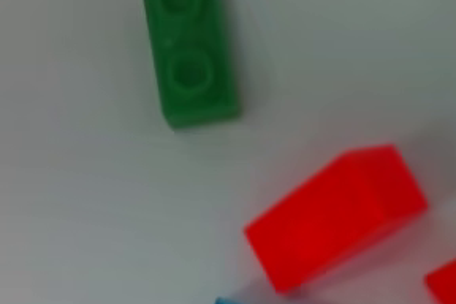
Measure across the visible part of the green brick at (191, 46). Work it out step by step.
Actual size ≈ 1.6 cm
Edge pixels: (152, 53), (227, 40)
Apparent size = √((227 − 152)² + (53 − 40)²) = 76 px
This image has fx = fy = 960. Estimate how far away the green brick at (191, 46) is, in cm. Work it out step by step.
Depth = focal length × actual size / apparent size = 960 × 1.6 / 76 = 20.2 cm
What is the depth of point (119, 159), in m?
0.211
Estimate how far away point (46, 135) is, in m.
0.212
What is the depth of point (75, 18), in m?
0.216
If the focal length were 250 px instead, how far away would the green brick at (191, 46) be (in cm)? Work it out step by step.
Depth = focal length × actual size / apparent size = 250 × 1.6 / 76 = 5.3 cm
